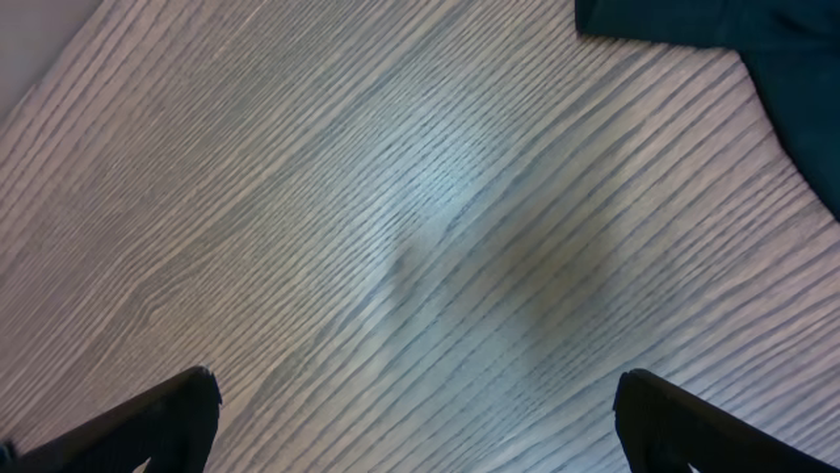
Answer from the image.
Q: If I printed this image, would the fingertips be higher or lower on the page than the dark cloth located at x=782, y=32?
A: lower
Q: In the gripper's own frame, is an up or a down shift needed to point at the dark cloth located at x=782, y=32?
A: up
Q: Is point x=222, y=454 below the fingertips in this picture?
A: yes
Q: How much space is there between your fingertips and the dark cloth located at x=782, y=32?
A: about 252 millimetres
